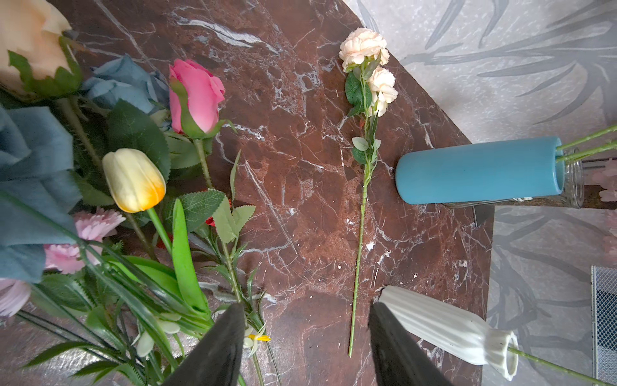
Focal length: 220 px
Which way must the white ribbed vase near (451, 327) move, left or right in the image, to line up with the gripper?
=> Left.
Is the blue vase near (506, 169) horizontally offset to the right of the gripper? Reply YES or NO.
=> YES.
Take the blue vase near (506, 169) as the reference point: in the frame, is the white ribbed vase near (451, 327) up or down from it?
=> Down.
